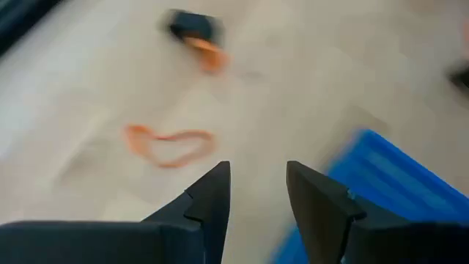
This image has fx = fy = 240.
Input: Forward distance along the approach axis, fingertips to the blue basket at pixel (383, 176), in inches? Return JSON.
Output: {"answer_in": 3.0}
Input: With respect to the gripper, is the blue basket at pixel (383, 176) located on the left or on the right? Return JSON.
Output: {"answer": "right"}
